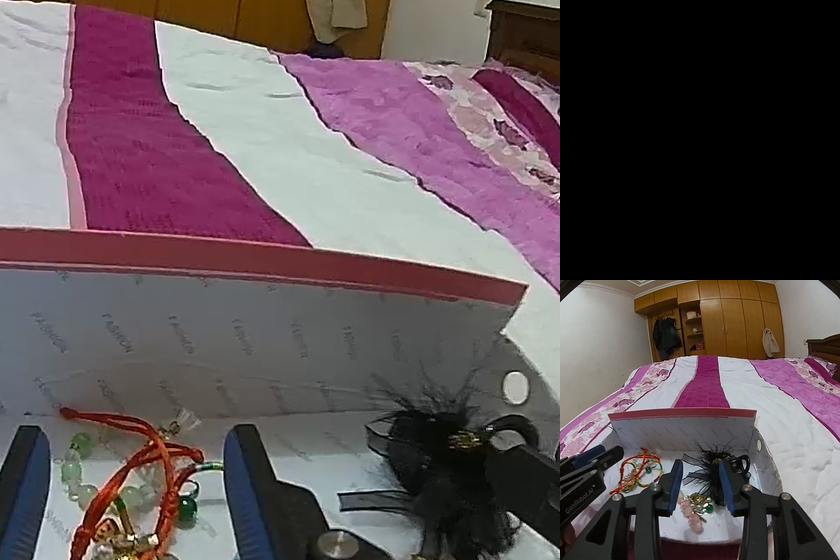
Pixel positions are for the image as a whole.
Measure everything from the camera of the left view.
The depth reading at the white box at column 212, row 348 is 22.2 cm.
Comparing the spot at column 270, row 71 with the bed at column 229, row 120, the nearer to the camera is the bed at column 229, row 120.
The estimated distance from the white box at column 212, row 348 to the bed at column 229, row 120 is 64.7 cm.
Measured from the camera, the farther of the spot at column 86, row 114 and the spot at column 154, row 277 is the spot at column 86, row 114.
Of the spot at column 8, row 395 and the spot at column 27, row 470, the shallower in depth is the spot at column 27, row 470.
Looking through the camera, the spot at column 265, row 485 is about 9.7 cm away.
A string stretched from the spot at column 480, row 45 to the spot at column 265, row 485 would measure 232.0 cm.
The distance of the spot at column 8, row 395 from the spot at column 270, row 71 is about 103.0 cm.
